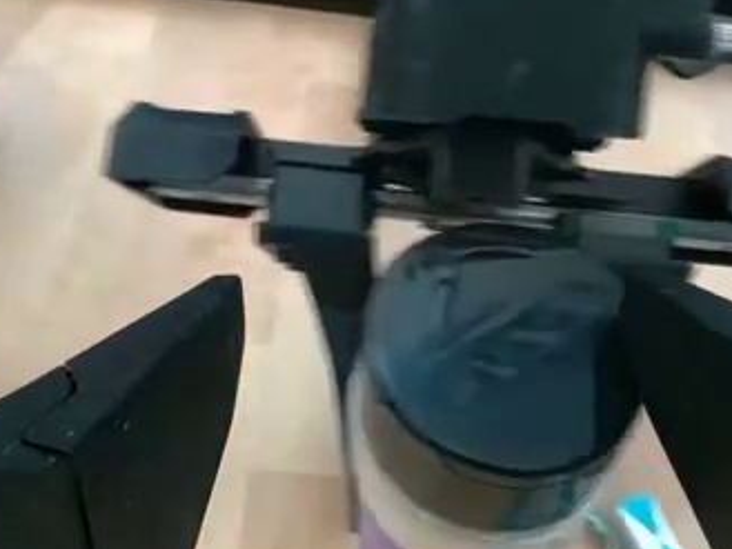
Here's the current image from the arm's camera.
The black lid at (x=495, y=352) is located 0.013 meters from the end effector's fingertips.
